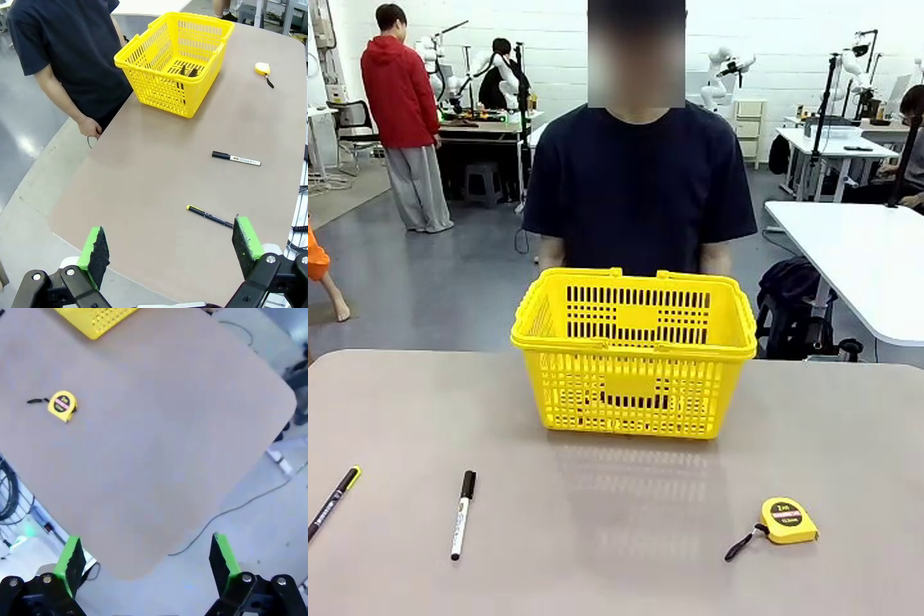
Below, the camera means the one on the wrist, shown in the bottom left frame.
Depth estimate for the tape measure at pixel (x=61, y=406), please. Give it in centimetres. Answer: 46.0 cm.
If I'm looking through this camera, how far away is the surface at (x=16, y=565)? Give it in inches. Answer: 17.2 in.
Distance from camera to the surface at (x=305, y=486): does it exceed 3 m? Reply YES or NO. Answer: NO.
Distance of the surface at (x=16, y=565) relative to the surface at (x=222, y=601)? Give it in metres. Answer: 0.530 m.
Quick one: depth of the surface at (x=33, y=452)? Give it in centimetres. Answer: 47.7 cm.
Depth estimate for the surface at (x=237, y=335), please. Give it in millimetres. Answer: 1409 mm.
